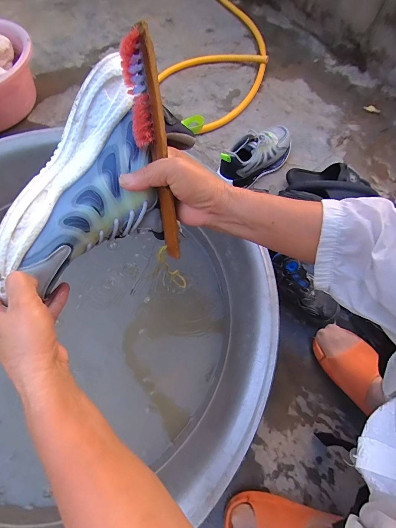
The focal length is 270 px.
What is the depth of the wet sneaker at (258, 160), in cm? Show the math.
Edge pixels: (224, 180), (288, 130)
Physical span parallel to the image plane ≈ 23.4 cm
Span in the image = √((288 − 224)² + (180 − 130)²) = 81 px
Distance from the camera = focal length × physical span ÷ span in the image = 270 × 23.4 ÷ 81 = 78.0 cm
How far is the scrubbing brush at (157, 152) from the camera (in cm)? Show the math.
Edge pixels: (134, 25), (171, 256)
Physical span parallel to the image plane ≈ 22.8 cm
Span in the image = √((171 − 134)² + (256 − 25)²) = 234 px
Distance from the camera = focal length × physical span ÷ span in the image = 270 × 22.8 ÷ 234 = 26.3 cm
